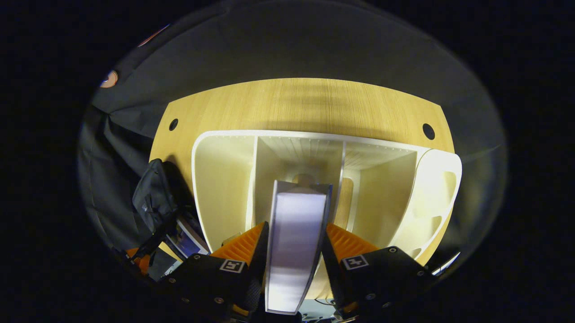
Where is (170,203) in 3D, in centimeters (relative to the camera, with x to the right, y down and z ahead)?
(-28.9, 10.7, 25.5)

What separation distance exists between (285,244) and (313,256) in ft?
0.096

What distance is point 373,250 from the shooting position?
2.94 inches

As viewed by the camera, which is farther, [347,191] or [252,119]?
[252,119]

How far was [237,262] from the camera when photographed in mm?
66

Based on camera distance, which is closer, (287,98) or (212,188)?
(212,188)

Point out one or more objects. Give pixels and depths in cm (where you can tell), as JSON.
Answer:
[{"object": "colourful book", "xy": [184, 238], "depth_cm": 27.5}, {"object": "bookshelf", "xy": [224, 179], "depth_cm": 21.3}, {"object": "schoolbag", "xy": [152, 197]}]

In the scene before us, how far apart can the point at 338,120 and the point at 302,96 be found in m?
0.110

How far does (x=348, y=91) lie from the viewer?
11.58 inches

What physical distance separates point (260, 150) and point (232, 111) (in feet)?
0.891

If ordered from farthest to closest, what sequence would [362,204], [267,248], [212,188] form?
[362,204] > [212,188] > [267,248]

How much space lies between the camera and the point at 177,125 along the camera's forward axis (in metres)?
0.374

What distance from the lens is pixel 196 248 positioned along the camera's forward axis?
0.875 feet

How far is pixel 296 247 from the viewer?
0.346ft

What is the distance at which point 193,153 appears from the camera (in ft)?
0.477

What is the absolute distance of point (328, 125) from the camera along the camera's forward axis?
0.296 meters

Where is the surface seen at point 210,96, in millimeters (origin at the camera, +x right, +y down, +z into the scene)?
(-246, -248, 357)

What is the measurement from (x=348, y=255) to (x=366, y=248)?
0.058ft
